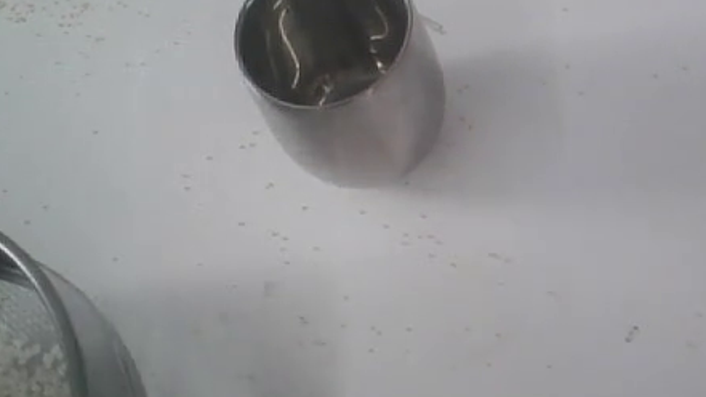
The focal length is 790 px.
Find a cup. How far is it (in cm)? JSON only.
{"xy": [338, 63], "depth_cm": 33.2}
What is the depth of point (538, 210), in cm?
32.7
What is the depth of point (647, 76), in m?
0.338
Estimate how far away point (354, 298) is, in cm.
32.9
